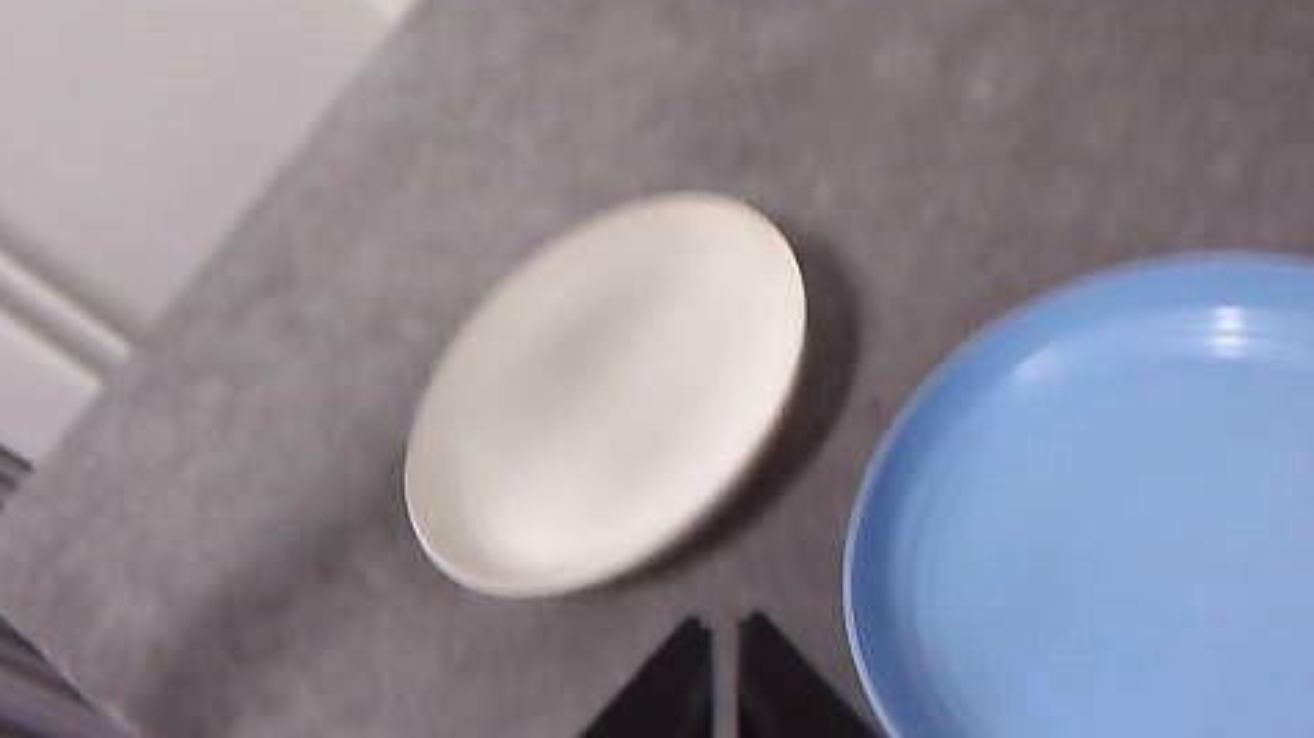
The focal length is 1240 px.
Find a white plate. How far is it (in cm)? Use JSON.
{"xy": [607, 392], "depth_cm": 53.8}
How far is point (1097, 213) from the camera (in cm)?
47.4
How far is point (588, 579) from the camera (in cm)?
46.2
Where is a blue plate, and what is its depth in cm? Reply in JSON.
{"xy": [1207, 563], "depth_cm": 37.2}
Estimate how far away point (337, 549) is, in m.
0.590
